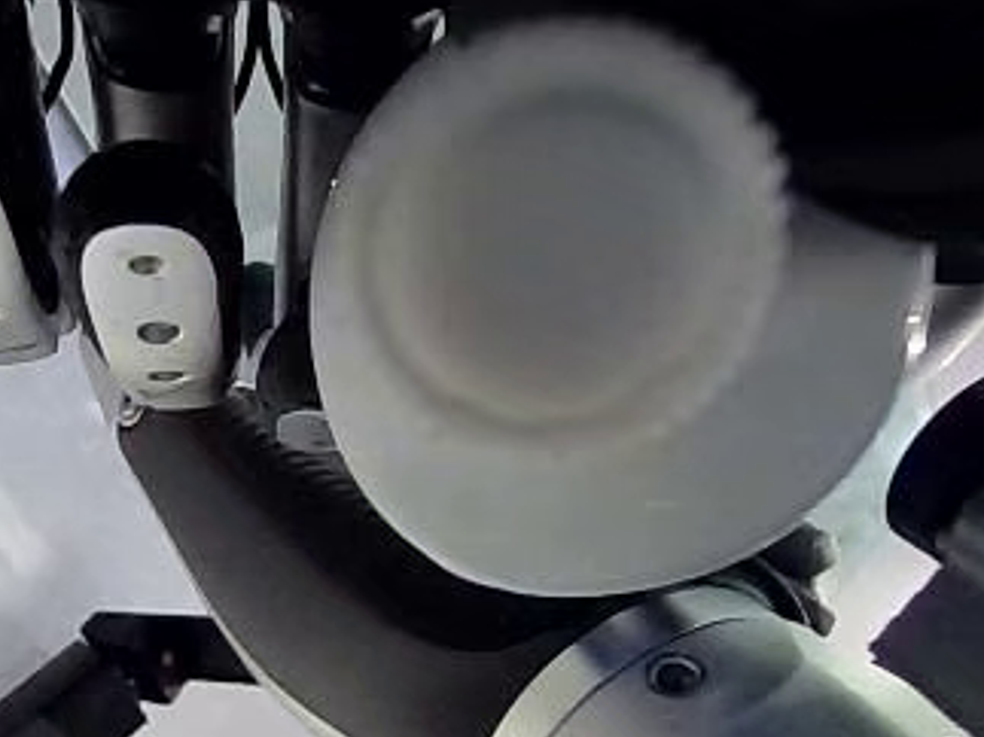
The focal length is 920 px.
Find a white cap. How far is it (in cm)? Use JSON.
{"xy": [568, 257], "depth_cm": 6.5}
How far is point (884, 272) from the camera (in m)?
0.061
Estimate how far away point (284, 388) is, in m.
0.122
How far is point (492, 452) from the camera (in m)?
0.075
